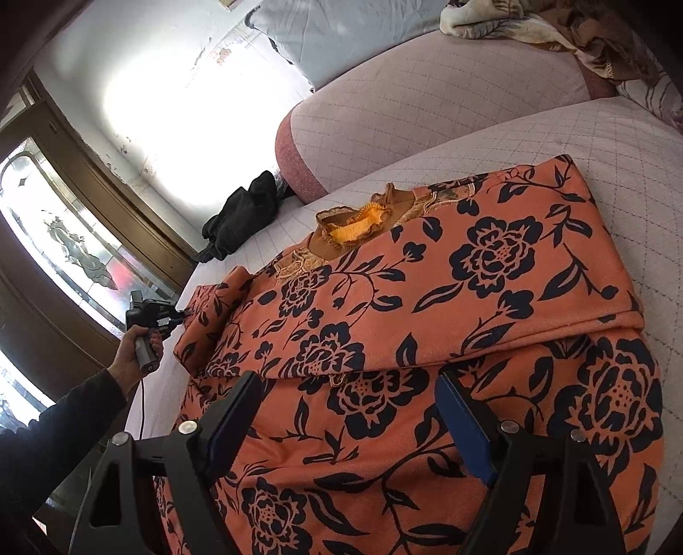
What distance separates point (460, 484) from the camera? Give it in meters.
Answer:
Its depth is about 0.087 meters.
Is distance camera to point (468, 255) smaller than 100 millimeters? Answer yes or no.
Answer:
no
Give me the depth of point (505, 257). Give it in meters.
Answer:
It's 0.154 meters away.
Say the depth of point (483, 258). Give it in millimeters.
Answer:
165 millimeters or so.
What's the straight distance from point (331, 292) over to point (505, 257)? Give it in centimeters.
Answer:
I'd say 15.5 centimeters.
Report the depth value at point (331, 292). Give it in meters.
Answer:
Looks like 0.248 meters.
